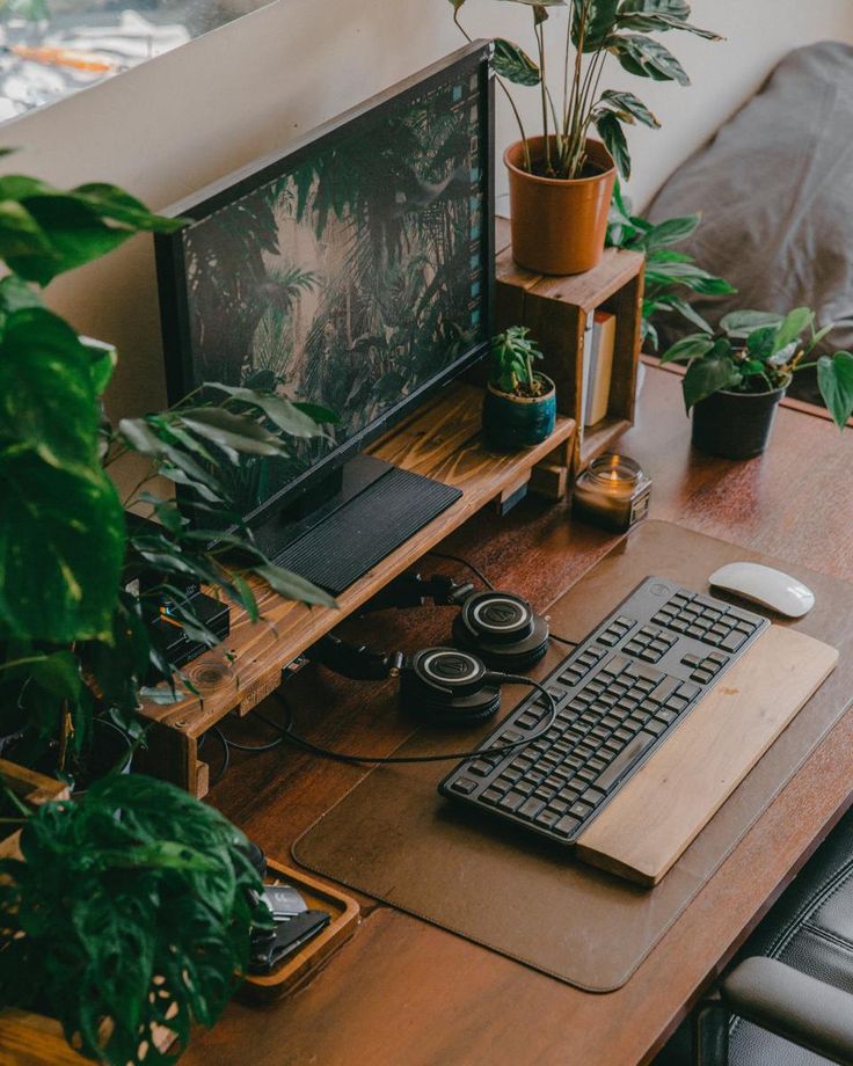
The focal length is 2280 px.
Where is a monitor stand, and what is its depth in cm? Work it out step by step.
Pixel: (354, 523)
Endpoints: (270, 557), (446, 486)
Apparent size = √((446 - 270)² + (557 - 486)²) = 190 px
Real size ≈ 19.3 cm
Distance from the camera = focal length × real size / apparent size = 2280 × 19.3 / 190 = 231.6 cm
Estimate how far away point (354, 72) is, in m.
2.401
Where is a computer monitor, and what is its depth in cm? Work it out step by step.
Pixel: (341, 283)
Endpoints: (239, 510), (480, 42)
Apparent size = √((480 - 239)² + (510 - 42)²) = 526 px
Real size ≈ 52.0 cm
Distance from the camera = focal length × real size / apparent size = 2280 × 52.0 / 526 = 225.4 cm
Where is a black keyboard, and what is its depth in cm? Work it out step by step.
Pixel: (607, 709)
Endpoints: (494, 813), (723, 603)
Apparent size = √((723 - 494)² + (813 - 603)²) = 311 px
Real size ≈ 30.5 cm
Distance from the camera = focal length × real size / apparent size = 2280 × 30.5 / 311 = 223.6 cm
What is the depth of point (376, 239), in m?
2.269
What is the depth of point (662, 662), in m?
2.296
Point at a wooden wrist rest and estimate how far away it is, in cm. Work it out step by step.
Pixel: (707, 758)
Endpoints: (605, 869), (814, 640)
Apparent size = √((814 - 605)² + (869 - 640)²) = 310 px
Real size ≈ 29.7 cm
Distance from the camera = focal length × real size / apparent size = 2280 × 29.7 / 310 = 218.4 cm
